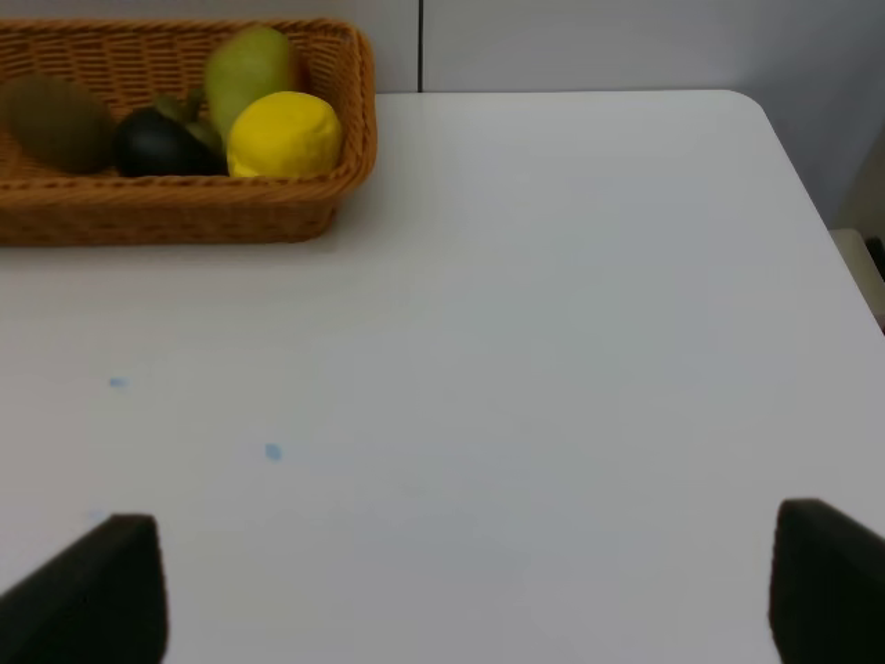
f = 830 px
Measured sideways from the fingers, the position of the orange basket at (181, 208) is 15.4 cm to the left.
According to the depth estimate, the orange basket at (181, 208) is 48.5 cm from the camera.
